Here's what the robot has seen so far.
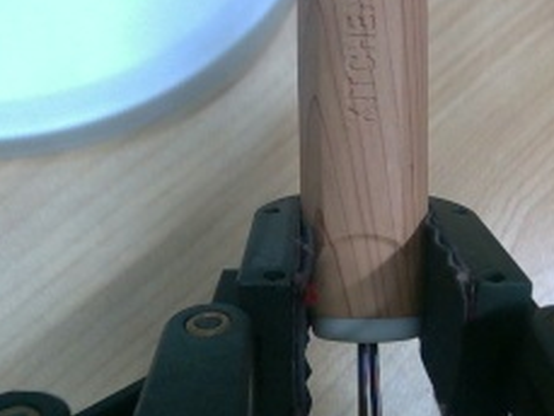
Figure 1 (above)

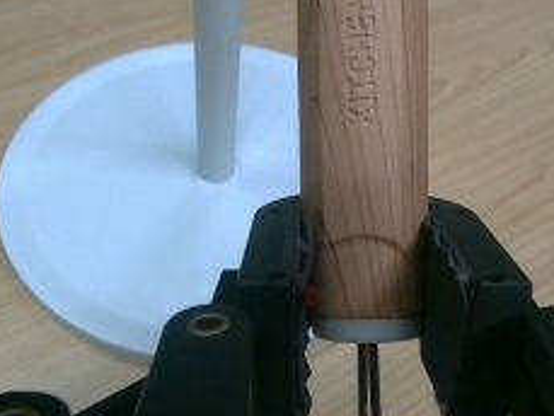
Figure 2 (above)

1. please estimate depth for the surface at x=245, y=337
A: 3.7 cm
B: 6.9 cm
B: 6.9 cm
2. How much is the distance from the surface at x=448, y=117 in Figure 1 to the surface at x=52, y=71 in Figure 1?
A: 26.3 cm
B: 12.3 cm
B: 12.3 cm
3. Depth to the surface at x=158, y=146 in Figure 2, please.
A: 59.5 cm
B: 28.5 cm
B: 28.5 cm
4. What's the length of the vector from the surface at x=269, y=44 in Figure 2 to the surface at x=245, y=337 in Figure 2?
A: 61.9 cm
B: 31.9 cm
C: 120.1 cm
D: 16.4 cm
B: 31.9 cm
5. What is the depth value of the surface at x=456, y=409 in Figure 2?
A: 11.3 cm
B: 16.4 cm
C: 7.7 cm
C: 7.7 cm
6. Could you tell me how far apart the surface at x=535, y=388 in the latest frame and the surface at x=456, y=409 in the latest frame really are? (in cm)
1.4 cm
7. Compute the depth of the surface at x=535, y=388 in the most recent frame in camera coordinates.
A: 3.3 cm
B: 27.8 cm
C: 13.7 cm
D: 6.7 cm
D: 6.7 cm
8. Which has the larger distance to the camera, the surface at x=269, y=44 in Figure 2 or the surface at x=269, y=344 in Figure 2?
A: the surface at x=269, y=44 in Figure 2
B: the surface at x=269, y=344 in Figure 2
A: the surface at x=269, y=44 in Figure 2
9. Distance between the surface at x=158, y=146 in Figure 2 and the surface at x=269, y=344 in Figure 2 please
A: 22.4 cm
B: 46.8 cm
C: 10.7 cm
A: 22.4 cm
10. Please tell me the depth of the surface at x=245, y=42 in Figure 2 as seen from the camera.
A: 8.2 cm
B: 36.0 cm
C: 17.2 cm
B: 36.0 cm
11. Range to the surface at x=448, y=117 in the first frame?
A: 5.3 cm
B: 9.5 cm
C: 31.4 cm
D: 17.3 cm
D: 17.3 cm
